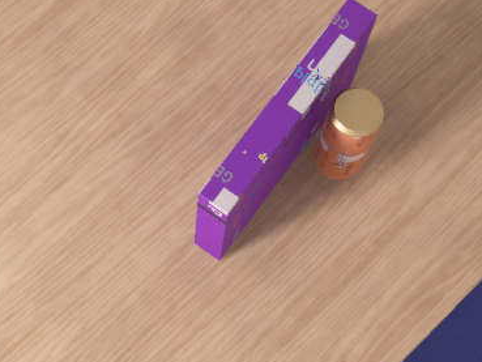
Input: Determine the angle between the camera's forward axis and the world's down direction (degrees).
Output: 20°.
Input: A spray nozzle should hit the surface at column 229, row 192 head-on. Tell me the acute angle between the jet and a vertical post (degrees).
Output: 0°.
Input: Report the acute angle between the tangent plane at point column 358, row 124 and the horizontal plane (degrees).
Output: 2°.
